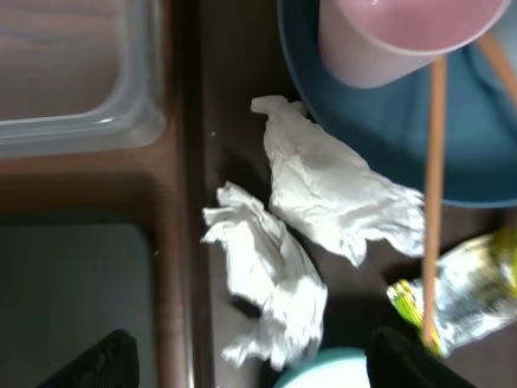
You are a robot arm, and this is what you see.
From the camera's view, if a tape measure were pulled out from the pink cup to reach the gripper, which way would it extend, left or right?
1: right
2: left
2
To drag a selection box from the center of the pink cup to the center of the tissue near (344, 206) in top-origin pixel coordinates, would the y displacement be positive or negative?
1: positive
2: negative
1
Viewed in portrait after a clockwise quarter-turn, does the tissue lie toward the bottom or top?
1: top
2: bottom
2
